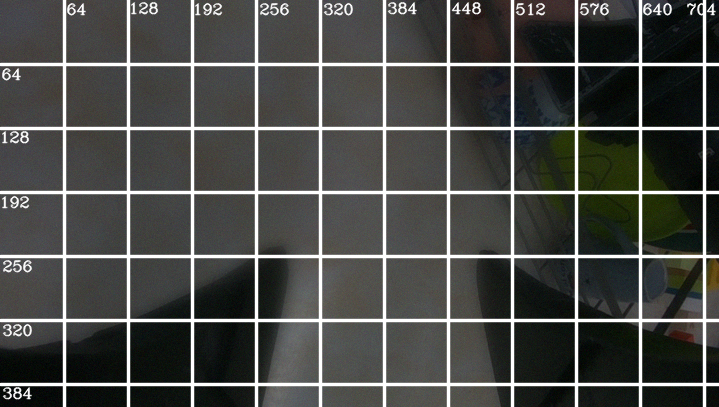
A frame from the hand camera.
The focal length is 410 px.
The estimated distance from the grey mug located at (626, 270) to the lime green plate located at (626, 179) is 9 centimetres.
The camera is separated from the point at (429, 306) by 40 centimetres.
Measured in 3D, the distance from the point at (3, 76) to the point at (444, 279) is 36 centimetres.
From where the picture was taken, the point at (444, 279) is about 40 centimetres away.
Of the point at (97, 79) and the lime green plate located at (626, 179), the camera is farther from the lime green plate located at (626, 179).
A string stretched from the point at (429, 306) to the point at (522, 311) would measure 31 centimetres.
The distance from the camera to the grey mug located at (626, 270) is 39 centimetres.
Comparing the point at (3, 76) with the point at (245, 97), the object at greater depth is the point at (245, 97).
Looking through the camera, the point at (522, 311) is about 10 centimetres away.
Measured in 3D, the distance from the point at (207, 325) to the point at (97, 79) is 25 centimetres.
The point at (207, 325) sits 8 centimetres from the camera.
